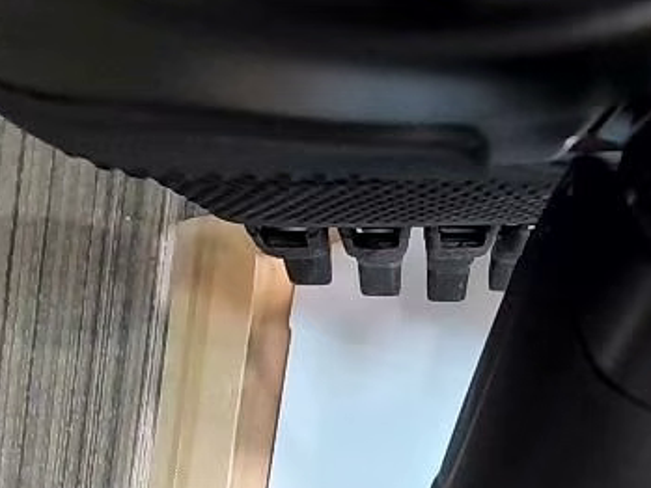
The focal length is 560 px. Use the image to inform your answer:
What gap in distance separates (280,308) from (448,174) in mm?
399

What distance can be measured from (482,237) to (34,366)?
51.5cm

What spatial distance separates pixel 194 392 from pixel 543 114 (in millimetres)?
508

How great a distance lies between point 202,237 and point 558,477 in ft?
1.699

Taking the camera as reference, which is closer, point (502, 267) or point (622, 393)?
point (622, 393)

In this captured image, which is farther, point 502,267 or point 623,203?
point 502,267

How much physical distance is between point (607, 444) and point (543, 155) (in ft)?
0.105

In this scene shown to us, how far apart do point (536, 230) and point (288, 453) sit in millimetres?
406

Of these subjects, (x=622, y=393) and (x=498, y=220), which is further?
(x=498, y=220)

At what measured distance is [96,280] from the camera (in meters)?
0.576

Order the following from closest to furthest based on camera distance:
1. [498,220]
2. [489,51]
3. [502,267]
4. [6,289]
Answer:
1. [489,51]
2. [498,220]
3. [502,267]
4. [6,289]

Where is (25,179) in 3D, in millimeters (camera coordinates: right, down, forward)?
(-251, -50, 555)

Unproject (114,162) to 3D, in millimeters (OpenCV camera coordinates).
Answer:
(-24, -9, 74)

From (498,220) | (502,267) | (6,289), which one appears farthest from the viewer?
(6,289)

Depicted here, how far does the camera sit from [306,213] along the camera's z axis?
0.344 feet

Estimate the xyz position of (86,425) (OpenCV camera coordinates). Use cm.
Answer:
(-22.2, 17.4, 56.4)

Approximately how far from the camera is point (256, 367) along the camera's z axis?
1.475 feet

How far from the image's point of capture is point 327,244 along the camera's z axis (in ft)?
0.580

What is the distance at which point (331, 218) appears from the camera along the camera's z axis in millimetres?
107

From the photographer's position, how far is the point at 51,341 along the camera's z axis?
1.824 feet

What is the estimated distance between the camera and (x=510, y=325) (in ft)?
0.213

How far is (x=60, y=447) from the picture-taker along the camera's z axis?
0.554 m

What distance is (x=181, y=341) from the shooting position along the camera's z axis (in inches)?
22.06
